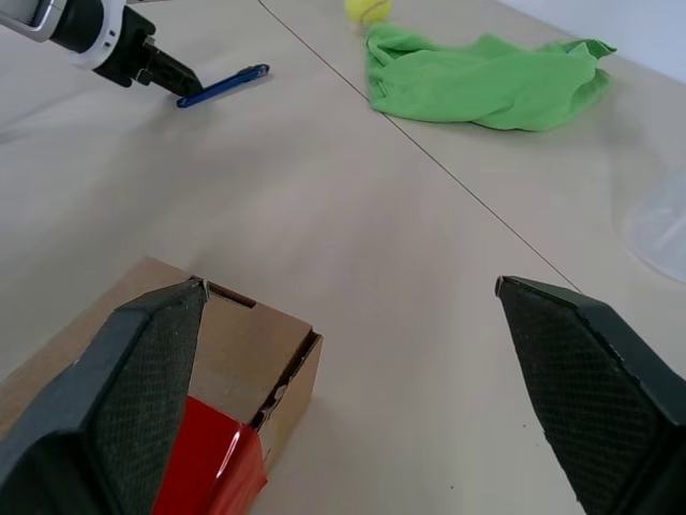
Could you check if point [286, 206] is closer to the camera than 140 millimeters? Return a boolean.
False

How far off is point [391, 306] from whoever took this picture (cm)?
Approx. 25.9 centimeters

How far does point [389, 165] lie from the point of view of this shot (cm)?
Approx. 36.5 centimeters

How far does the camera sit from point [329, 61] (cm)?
Approx. 51.1 centimeters

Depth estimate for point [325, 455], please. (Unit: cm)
Approx. 19.5 centimeters

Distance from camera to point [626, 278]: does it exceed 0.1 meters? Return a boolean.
True

